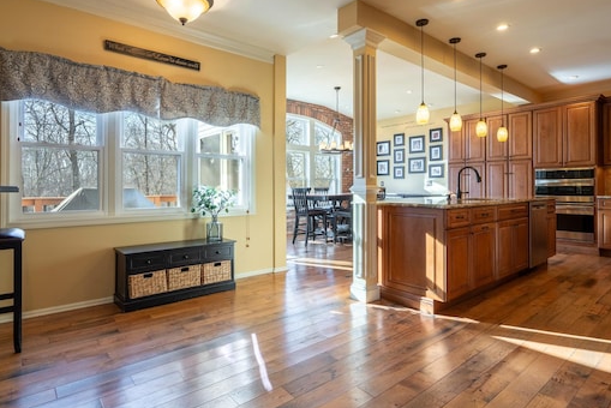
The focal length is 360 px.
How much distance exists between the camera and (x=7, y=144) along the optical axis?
2896mm

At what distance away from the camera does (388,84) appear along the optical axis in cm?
639

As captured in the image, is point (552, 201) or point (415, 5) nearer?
point (415, 5)

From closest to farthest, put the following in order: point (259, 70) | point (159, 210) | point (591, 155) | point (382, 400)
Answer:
point (382, 400) → point (159, 210) → point (259, 70) → point (591, 155)

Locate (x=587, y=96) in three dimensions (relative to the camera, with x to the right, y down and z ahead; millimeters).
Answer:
(4432, -1694, 5597)

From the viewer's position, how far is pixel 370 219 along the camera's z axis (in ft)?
11.5

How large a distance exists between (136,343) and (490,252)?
3.20 m

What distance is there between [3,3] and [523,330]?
4766 mm

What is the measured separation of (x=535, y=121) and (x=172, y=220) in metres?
6.10

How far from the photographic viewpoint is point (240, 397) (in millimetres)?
1912

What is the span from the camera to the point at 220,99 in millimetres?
3967

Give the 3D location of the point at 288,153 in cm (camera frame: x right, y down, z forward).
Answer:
(-38, -115, 803)

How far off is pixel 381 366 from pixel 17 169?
10.4ft

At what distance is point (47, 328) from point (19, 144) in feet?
4.89

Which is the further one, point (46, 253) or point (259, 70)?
point (259, 70)

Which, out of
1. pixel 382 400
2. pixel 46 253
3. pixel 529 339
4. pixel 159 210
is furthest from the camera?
pixel 159 210

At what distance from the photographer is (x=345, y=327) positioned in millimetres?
2848

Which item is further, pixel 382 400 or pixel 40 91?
pixel 40 91

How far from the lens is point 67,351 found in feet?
8.03

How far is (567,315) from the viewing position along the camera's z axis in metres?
3.06

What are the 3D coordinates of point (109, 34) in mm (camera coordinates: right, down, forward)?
(-1818, -1580, 3300)

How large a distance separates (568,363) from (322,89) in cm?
572

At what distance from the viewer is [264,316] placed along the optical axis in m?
3.08
